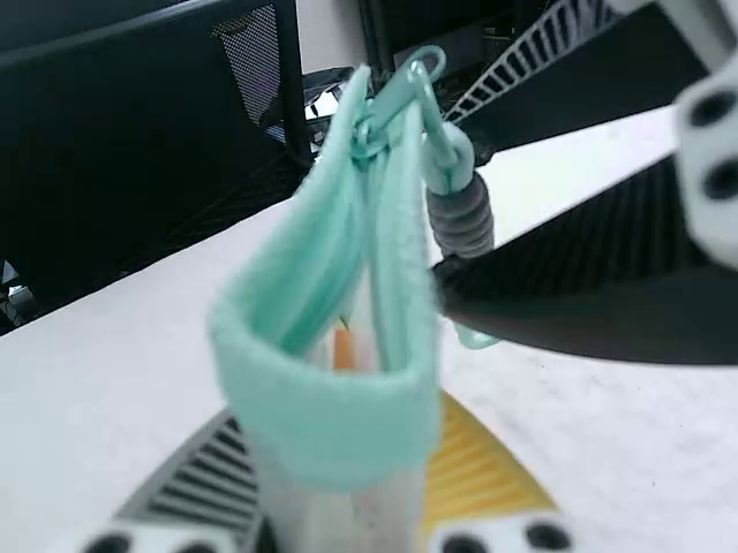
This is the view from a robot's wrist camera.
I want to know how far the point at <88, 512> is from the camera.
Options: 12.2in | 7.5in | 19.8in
12.2in

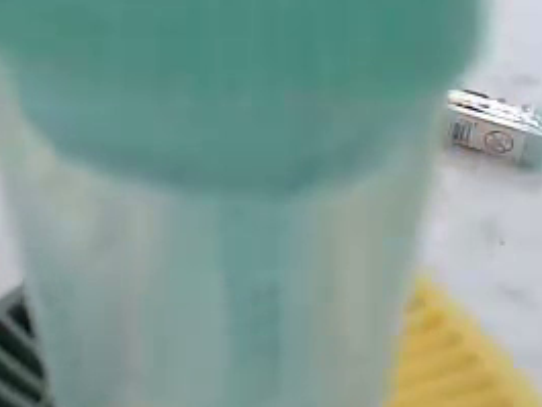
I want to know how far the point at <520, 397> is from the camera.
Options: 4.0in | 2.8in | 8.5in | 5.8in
4.0in

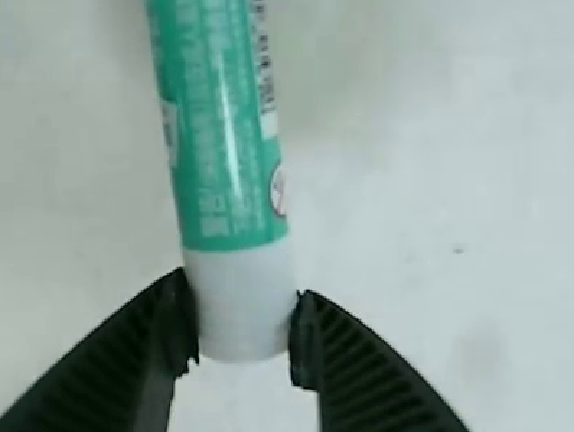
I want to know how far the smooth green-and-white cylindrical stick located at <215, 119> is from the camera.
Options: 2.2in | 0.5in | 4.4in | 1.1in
4.4in

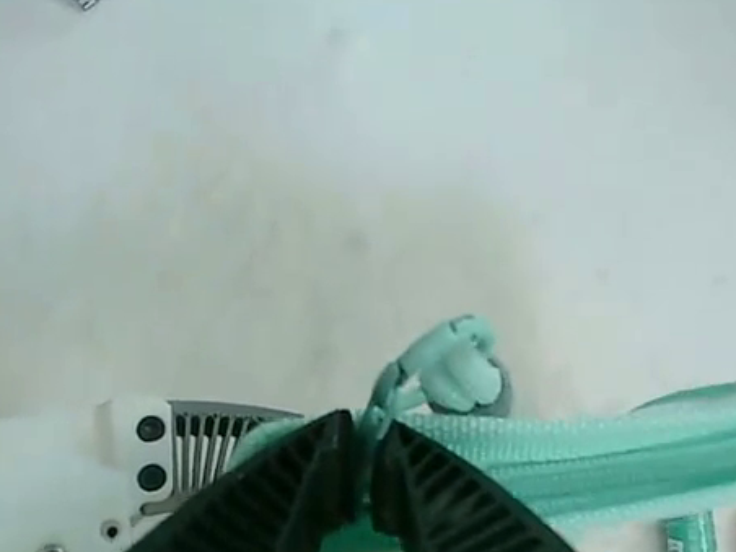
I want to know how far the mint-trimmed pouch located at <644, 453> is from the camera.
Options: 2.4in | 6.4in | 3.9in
6.4in

